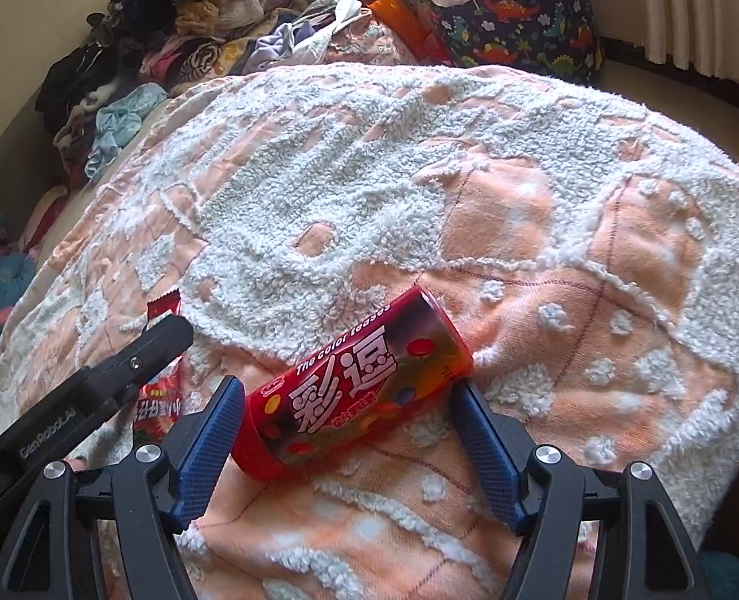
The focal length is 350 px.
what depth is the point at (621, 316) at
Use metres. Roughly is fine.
The depth is 0.10 metres.

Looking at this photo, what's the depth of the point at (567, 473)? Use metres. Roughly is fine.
The camera is 0.07 metres from the point at (567, 473).

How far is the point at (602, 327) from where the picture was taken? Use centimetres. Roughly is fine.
About 10 centimetres.

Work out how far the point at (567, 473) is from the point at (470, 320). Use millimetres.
My estimate is 70 millimetres.

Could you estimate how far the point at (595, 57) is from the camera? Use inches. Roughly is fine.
The depth is 28 inches.

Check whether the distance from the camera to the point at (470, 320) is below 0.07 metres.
no

